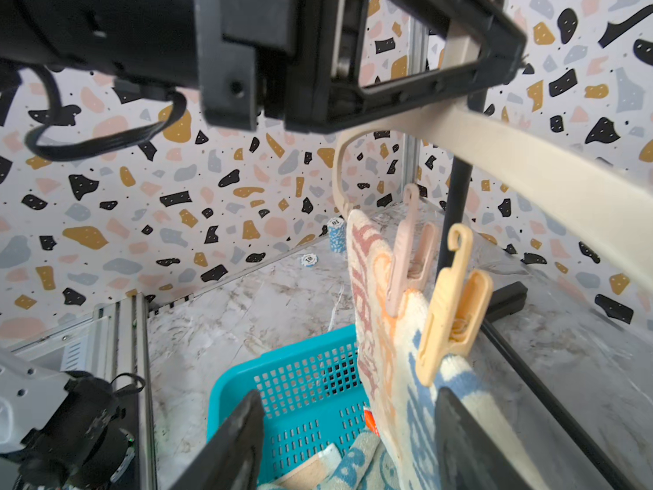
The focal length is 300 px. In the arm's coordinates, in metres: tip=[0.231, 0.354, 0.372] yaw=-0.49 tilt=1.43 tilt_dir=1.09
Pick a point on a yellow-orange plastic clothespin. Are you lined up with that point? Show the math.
Yellow-orange plastic clothespin: pixel (454, 303)
Going straight down, the gripper lands: below the picture
Gap right in the picture ≈ 0.042 m
Gap up in the picture ≈ 0.035 m
Picture right, in the arm's axes = (cos(yaw), sin(yaw)) = (cos(-0.49), sin(-0.49)) = (0.882, -0.471)
Picture up, in the arm's axes = (-sin(yaw), cos(yaw)) = (0.471, 0.882)
Move = gap right * picture right + gap up * picture up = 0.042 * (0.882, -0.471) + 0.035 * (0.471, 0.882) = (0.054, 0.011) m
Target = tip + move = (0.231, 0.354) + (0.054, 0.011) = (0.285, 0.365) m
Distance to move = sqrt(0.054^2 + 0.011^2) = 0.055 m
Lined up (within 0.02 m)? 0.055 >= 0.02, so no
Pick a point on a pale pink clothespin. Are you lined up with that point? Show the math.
Pale pink clothespin: pixel (403, 255)
Going straight down, the gripper lands: below the picture
Gap right in the picture ≈ 0.027 m
Gap up in the picture ≈ 0.078 m
Picture right, in the arm's axes = (cos(yaw), sin(yaw)) = (cos(-0.49), sin(-0.49)) = (0.882, -0.471)
Picture up, in the arm's axes = (-sin(yaw), cos(yaw)) = (0.471, 0.882)
Move = gap right * picture right + gap up * picture up = 0.027 * (0.882, -0.471) + 0.078 * (0.471, 0.882) = (0.061, 0.056) m
Target = tip + move = (0.231, 0.354) + (0.061, 0.056) = (0.292, 0.410) m
Distance to move = sqrt(0.061^2 + 0.056^2) = 0.083 m
Lined up (within 0.02 m)? 0.083 >= 0.02, so no
